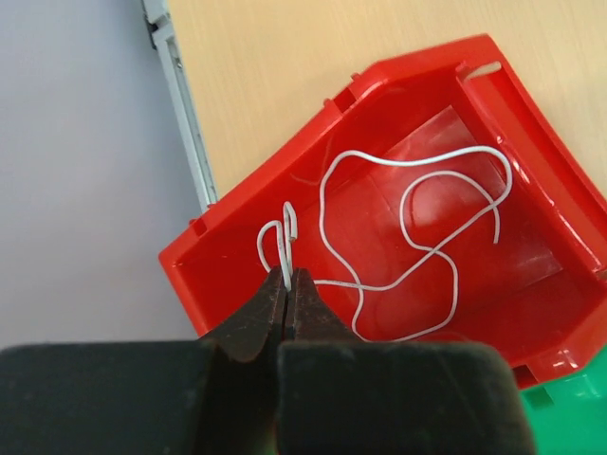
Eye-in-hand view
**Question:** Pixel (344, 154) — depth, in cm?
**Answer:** 17.7

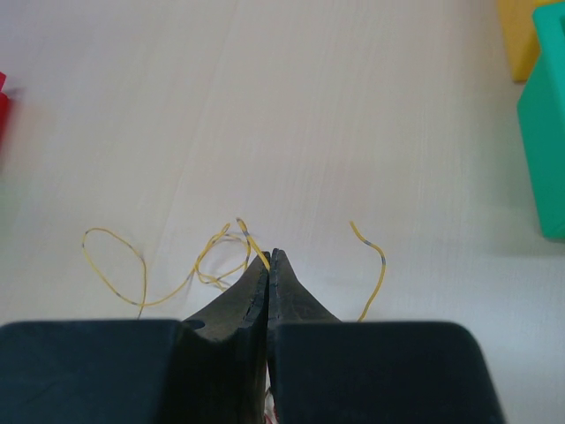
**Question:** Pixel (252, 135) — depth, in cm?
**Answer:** 31.7

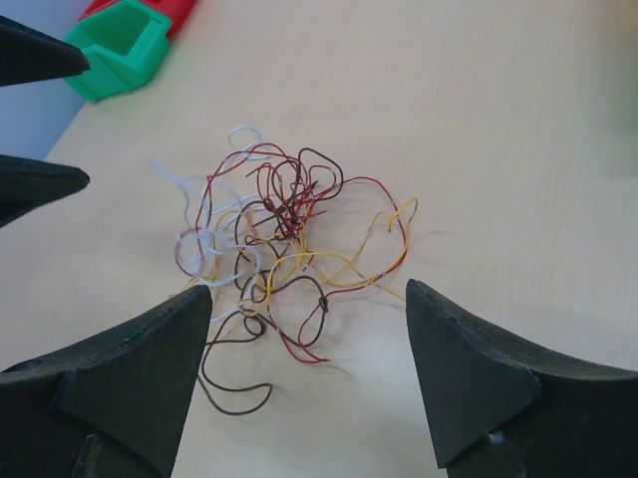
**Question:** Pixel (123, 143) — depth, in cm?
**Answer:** 54.7

